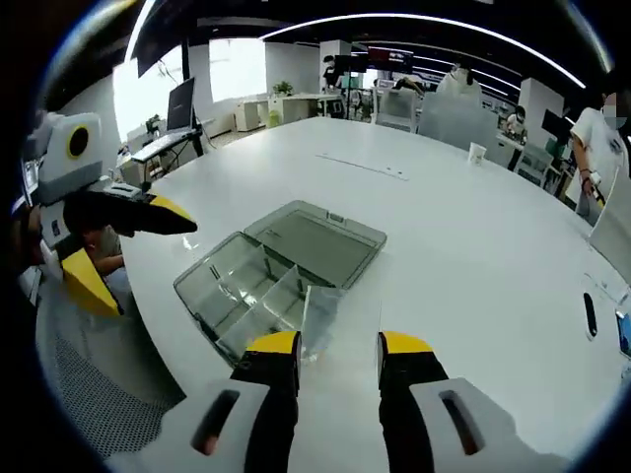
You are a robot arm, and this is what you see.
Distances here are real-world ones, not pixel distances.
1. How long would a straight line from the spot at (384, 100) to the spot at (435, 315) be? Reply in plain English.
Roughly 2298 mm in a straight line.
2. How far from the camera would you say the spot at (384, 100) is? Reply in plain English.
It's about 1815 mm away.
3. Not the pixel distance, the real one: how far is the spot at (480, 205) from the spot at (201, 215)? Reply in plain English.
It's about 637 mm.
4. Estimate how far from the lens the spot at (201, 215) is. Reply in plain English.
I'd estimate 370 mm.
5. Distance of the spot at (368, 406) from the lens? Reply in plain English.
Close to 147 mm.
